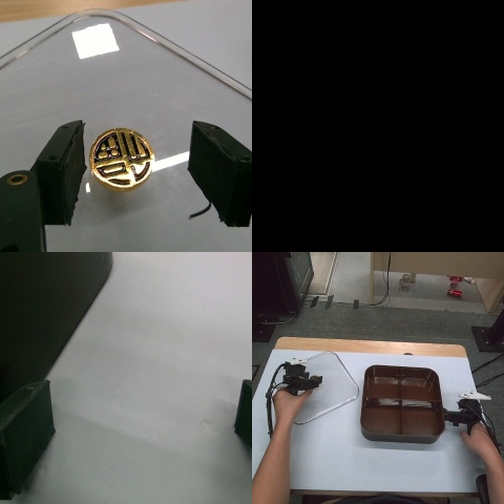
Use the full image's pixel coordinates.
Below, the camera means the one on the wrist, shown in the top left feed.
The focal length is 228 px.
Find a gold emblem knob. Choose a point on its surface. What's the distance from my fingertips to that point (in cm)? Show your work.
Where the fingertips would meet: at (138, 139), depth ≈ 11.2 cm
Gold emblem knob: at (123, 157), depth ≈ 11.1 cm
Ahead = object depth - fingertip depth = 11.1 - 11.2 = -0.1 cm
Right of the fingertips ≈ -0.7 cm
Down from the fingertips ≈ 0.9 cm
Distance = √(ahead² + right² + down²) = √((-0.1)² + (-0.7)² + 0.9²) = 1.1 cm
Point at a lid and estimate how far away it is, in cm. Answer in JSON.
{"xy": [189, 79], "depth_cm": 18.9}
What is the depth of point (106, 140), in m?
0.107
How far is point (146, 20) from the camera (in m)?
0.220
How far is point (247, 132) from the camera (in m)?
0.170
